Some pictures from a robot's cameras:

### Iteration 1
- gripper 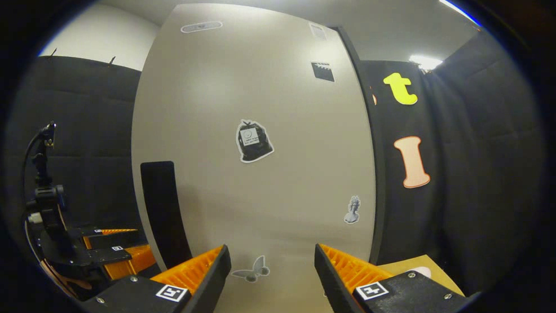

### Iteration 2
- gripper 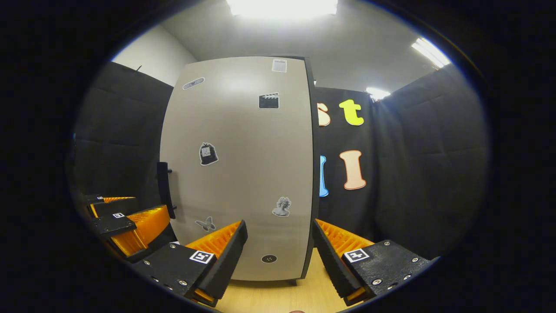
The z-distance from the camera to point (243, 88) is 11.2 inches.
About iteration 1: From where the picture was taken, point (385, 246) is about 25.8 inches away.
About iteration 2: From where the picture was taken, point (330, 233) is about 4.3 inches away.
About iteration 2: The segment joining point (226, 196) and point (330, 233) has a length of 8.9 inches.
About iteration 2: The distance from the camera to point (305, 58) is 12.3 inches.
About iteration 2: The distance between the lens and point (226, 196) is 10.7 inches.
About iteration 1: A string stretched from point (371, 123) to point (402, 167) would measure 25.1 inches.
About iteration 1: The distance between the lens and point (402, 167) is 29.0 inches.
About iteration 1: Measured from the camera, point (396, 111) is 32.6 inches away.
